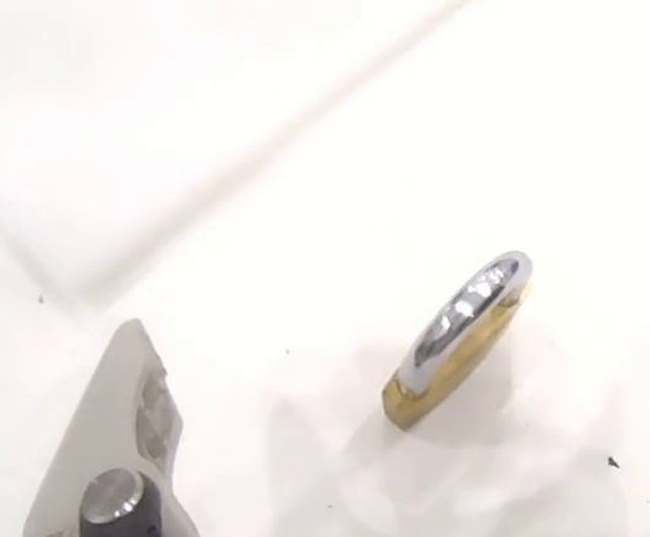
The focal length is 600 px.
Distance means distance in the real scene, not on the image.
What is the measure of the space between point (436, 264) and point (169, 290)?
7.8 cm

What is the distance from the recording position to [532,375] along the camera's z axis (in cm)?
16.6

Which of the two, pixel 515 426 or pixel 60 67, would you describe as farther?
pixel 60 67

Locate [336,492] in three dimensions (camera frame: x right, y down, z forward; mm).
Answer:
(2, 60, 161)

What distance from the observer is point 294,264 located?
18.5 cm

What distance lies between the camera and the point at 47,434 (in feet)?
0.573

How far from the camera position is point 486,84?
20.2 centimetres

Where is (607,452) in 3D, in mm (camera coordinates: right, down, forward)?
(79, 53, 156)

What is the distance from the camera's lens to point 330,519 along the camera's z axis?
0.159 meters

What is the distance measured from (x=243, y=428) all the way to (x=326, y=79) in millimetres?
115

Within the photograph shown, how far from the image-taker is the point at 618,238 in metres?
0.178

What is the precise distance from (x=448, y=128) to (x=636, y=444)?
117 millimetres

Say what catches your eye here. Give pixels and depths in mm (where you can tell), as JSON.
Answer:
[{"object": "thin white sheet", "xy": [176, 36], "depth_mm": 218}, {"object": "lock", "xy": [453, 359]}]

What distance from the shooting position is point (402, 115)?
0.200 m

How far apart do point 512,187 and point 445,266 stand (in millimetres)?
36

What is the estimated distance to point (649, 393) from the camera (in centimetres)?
16.0

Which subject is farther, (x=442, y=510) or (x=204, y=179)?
(x=204, y=179)

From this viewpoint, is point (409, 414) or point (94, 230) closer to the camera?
point (409, 414)
